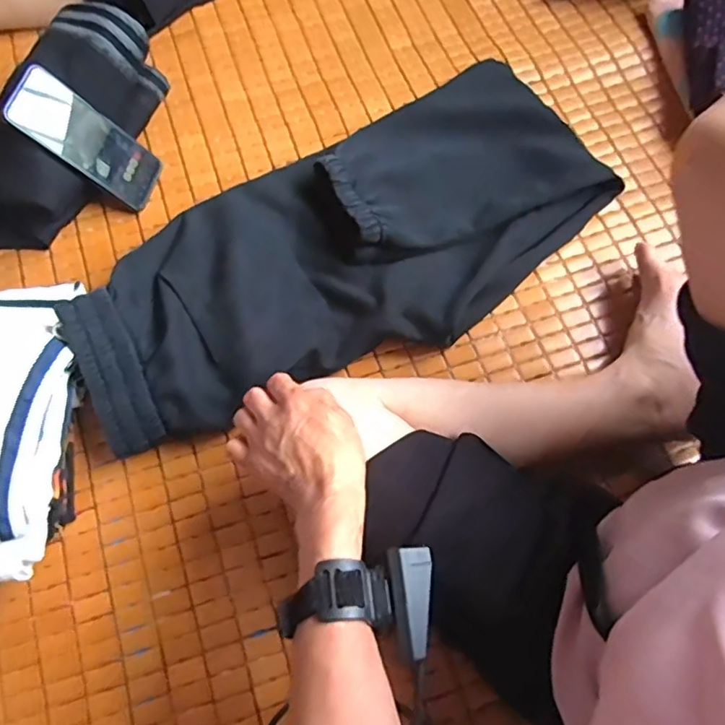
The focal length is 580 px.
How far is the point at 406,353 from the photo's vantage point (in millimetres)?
632

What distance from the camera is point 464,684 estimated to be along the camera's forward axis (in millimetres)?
513

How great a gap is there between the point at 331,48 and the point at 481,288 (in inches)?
17.11

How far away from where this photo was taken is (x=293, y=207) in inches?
26.28

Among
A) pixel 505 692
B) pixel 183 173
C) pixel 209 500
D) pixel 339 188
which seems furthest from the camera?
pixel 183 173

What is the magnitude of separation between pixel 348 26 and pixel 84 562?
30.25 inches

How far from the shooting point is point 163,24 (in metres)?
0.85

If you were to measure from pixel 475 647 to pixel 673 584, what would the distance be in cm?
22.8

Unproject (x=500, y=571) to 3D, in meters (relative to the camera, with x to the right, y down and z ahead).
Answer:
(0.111, 0.169, 0.469)

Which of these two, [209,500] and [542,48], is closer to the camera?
[209,500]

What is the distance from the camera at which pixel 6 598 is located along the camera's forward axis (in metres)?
0.54

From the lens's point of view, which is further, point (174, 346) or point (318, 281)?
point (318, 281)

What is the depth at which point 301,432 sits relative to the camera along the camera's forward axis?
1.376ft

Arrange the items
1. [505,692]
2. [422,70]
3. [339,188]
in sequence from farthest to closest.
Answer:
[422,70] → [339,188] → [505,692]

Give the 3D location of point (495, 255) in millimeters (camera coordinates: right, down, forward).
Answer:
(150, -122, 657)

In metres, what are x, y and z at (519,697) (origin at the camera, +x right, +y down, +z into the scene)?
(0.132, 0.281, 0.486)

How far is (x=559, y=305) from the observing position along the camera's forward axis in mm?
663

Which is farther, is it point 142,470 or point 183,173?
point 183,173

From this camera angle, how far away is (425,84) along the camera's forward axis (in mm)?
785

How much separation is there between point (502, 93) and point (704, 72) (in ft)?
0.81

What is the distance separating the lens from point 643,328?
0.60 m

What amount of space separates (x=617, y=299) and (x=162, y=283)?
505 mm

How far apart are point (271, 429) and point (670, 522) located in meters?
0.28
